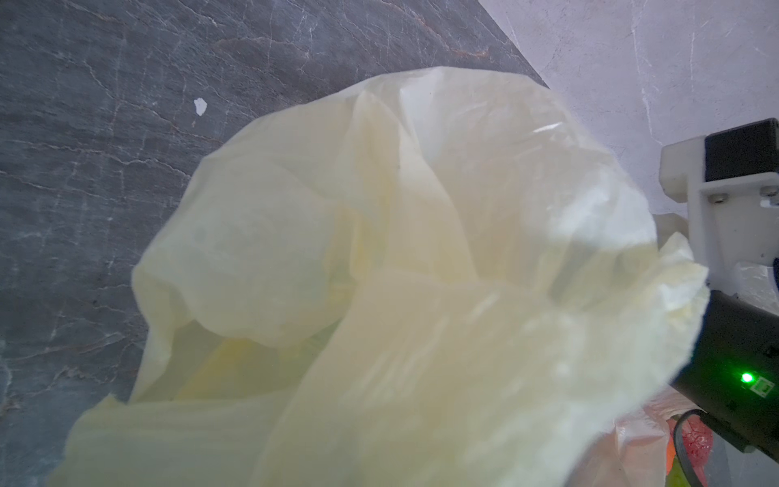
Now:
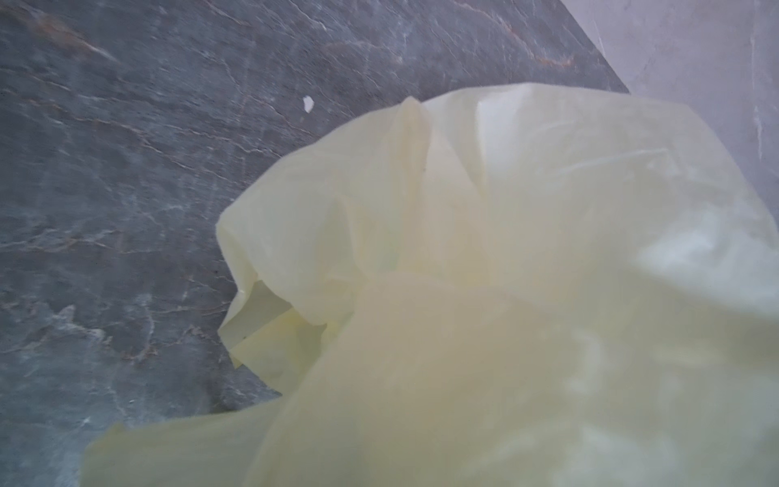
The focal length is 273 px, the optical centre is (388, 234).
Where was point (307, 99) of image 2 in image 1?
[198, 101]
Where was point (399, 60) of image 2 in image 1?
[306, 55]
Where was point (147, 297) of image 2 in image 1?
[1, 344]
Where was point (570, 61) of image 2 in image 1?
[485, 52]
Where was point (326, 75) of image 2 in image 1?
[220, 74]
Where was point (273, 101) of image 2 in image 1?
[155, 106]
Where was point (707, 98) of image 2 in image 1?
[605, 82]
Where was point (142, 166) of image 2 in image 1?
out of view
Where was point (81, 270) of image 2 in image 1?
out of view
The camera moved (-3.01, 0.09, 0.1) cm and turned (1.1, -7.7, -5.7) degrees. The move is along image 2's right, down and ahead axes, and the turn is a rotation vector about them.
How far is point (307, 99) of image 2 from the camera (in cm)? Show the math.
In image 1: (198, 101)
Lens distortion: small, but non-square pixels can throw off triangulation
Depth by eye ≈ 17.5 cm
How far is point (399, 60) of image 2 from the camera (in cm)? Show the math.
In image 1: (306, 55)
Lens distortion: small, but non-square pixels can throw off triangulation
Depth by eye ≈ 21.2 cm
